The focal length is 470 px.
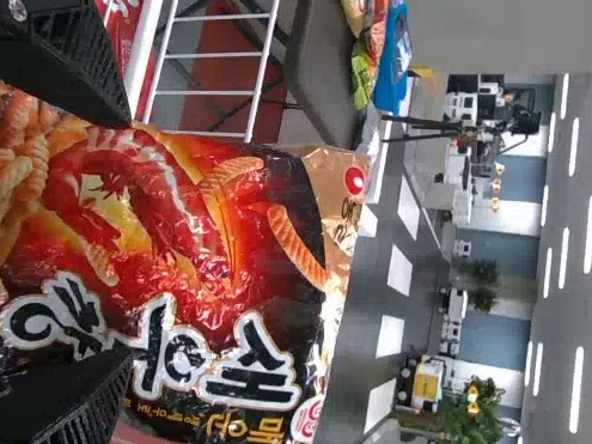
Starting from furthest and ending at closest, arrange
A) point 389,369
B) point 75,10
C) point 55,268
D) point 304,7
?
point 389,369 > point 304,7 > point 55,268 > point 75,10

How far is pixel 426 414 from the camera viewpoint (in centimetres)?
658.0

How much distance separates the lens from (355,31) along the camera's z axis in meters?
1.249

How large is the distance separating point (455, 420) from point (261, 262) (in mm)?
7325

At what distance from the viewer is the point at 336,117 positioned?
4.116 feet

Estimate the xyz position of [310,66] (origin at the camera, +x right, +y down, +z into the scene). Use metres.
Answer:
(0.033, -0.354, 1.083)

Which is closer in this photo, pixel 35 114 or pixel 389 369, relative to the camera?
pixel 35 114

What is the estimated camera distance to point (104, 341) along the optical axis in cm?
20.3

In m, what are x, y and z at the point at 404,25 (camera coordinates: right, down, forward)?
(0.365, -0.660, 1.582)

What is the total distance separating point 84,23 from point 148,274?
0.105 meters

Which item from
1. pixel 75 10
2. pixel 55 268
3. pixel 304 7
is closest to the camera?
pixel 75 10

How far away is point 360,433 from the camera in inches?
199.86

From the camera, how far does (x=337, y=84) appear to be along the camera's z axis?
1.230 metres

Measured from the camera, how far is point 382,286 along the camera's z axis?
516.3cm

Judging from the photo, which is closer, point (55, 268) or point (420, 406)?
point (55, 268)

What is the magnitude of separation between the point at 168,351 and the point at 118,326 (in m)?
0.023

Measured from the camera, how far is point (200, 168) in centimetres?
21.4

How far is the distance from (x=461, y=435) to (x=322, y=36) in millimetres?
6797

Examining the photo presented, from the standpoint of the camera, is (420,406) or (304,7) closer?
(304,7)

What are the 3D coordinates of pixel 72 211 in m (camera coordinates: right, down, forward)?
(-0.093, -0.004, 0.200)

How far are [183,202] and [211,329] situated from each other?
0.057 meters

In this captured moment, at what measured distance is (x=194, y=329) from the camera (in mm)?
204

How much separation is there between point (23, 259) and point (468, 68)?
7.268 feet
